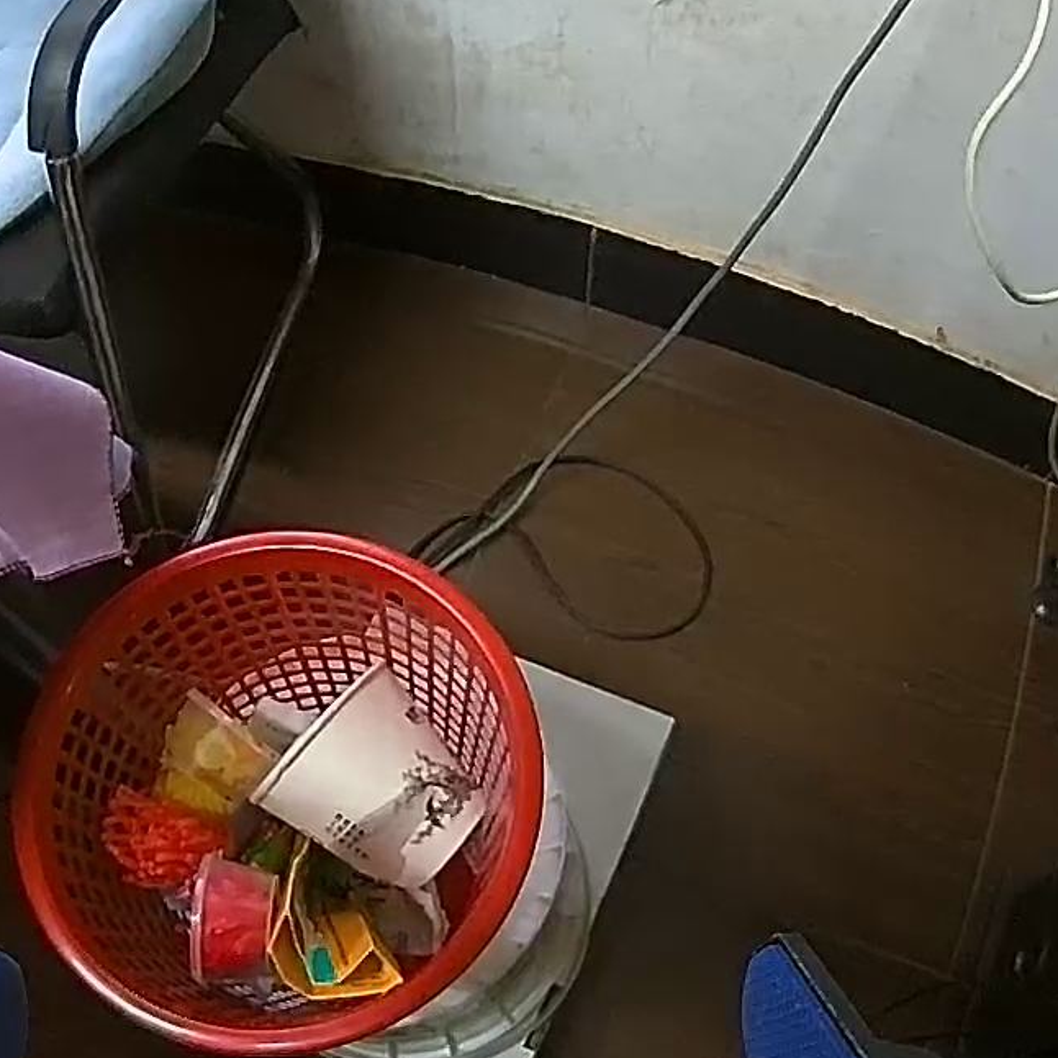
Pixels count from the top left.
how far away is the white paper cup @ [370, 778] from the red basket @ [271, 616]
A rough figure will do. ~0.09 m.
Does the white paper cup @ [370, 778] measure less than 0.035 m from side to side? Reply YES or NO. NO.
